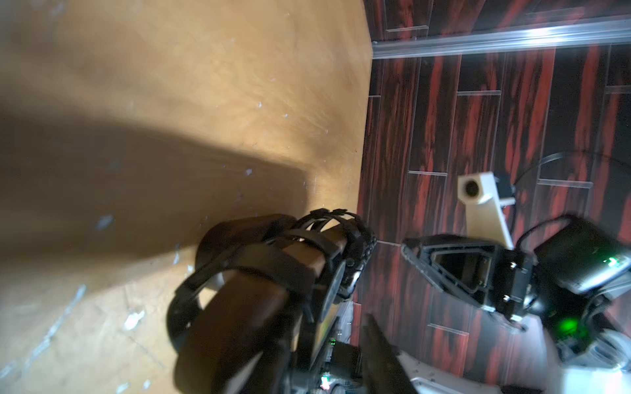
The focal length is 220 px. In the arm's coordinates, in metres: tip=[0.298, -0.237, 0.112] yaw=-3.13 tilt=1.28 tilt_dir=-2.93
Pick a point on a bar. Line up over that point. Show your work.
Bar: at (239, 323)
Where the gripper would land: (151, 280)
Gap right in the picture ≈ -0.026 m (as if seen from straight overhead; perspective puts the point's pixel right of the landing spot)
Gap up in the picture ≈ 0.017 m (as if seen from straight overhead; perspective puts the point's pixel below the landing spot)
Picture right, in the arm's axes = (cos(yaw), sin(yaw)) = (cos(-3.13), sin(-3.13)) = (-1.000, -0.012)
Picture up, in the arm's axes = (-sin(yaw), cos(yaw)) = (0.012, -1.000)
Move = gap right × picture right + gap up × picture up = -0.026 × (-1.000, -0.012) + 0.017 × (0.012, -1.000) = (0.026, -0.017) m
Goal = tip + move = (0.298, -0.237) + (0.026, -0.017) = (0.324, -0.254) m
Distance to move = √(0.026² + (-0.017)²) = 0.031 m
Already lined up (within 0.02 m)? 0.031 ≥ 0.02, so no
